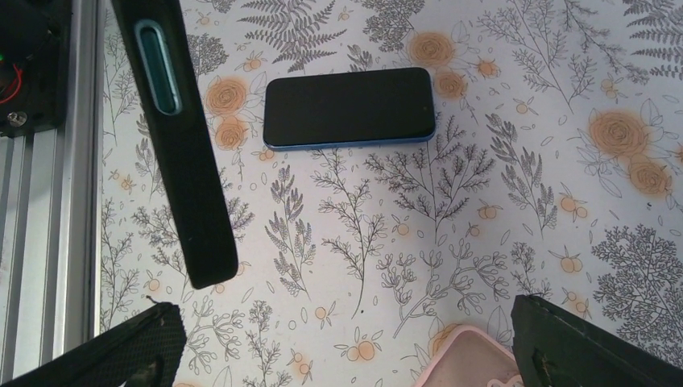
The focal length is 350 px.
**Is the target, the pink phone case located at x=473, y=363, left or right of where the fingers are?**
right

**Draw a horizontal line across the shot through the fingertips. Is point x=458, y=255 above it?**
yes

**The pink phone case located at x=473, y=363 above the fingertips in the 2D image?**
no

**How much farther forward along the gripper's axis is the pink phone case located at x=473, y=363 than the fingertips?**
0.096 m

